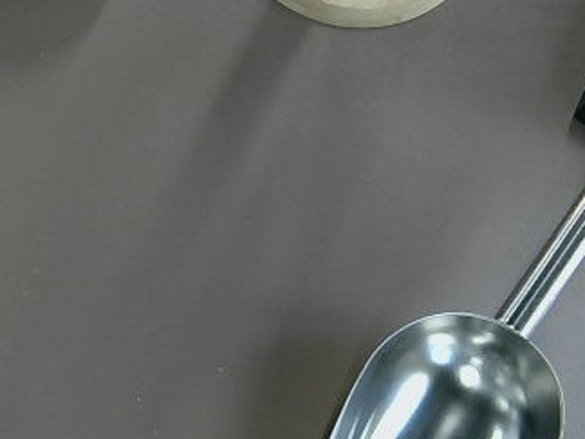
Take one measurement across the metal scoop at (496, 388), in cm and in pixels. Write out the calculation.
True span ≈ 8.5 cm
Edge pixels: (412, 324), (558, 436)
Span in the image = sqrt((558 - 412)^2 + (436 - 324)^2) = 184 px
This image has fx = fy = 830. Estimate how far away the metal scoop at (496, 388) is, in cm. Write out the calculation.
Distance from the camera = focal length * true span / span in the image = 830 * 8.5 / 184 = 38.3 cm
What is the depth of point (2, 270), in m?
0.42
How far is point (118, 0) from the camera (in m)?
0.45
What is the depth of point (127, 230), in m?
0.43
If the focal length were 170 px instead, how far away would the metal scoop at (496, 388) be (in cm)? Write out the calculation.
Distance from the camera = focal length * true span / span in the image = 170 * 8.5 / 184 = 7.9 cm
